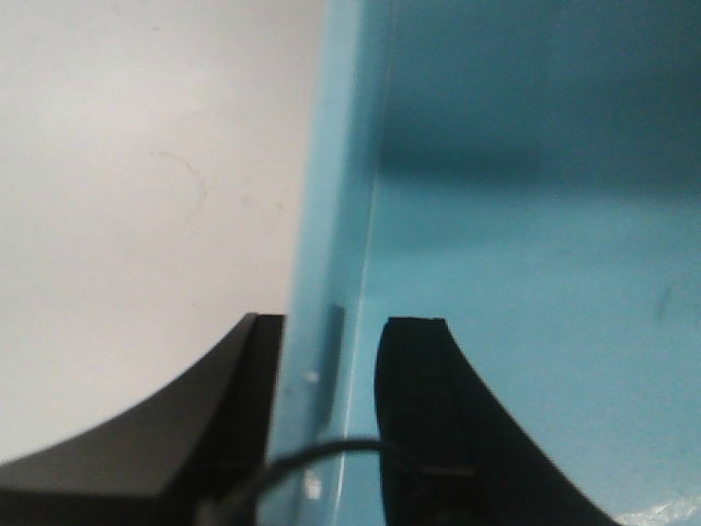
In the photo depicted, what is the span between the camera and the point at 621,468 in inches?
7.50

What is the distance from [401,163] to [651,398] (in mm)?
119

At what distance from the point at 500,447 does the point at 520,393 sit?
128 millimetres

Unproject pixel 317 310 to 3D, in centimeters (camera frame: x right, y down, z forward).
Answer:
(-0.6, 2.1, 15.9)

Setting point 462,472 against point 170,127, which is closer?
point 462,472

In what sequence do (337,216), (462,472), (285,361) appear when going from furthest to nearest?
(337,216) > (285,361) > (462,472)

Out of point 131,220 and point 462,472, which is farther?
point 131,220

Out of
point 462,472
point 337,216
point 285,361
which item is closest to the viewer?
point 462,472

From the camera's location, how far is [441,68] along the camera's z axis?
18.0 centimetres

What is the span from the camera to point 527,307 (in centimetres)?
18.8

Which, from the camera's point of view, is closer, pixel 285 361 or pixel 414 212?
pixel 285 361

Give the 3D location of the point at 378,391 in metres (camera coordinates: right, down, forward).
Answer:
(0.008, 0.029, 0.102)

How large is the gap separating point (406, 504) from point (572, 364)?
0.448 feet

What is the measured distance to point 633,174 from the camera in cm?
18.1

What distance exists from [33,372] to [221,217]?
0.10m

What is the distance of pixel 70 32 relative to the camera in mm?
195

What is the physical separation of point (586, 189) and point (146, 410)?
0.519 feet

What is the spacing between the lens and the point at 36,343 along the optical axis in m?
0.21

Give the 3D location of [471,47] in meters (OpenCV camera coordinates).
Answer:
(0.044, -0.063, 0.178)

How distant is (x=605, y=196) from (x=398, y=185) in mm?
69

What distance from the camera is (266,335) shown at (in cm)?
10.3

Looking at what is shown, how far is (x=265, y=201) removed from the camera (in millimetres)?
199

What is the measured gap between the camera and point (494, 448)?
74 millimetres
